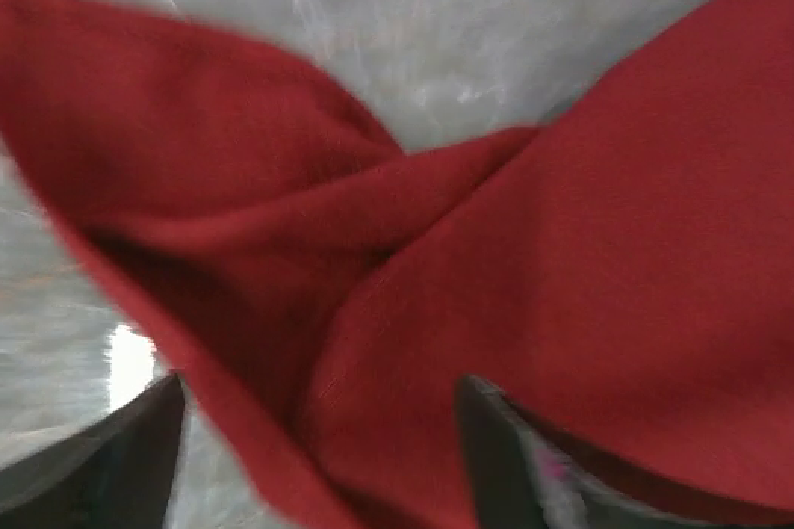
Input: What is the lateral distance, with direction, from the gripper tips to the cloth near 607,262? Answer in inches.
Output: right 3.4 in
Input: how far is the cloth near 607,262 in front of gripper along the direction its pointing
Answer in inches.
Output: 1.8 in
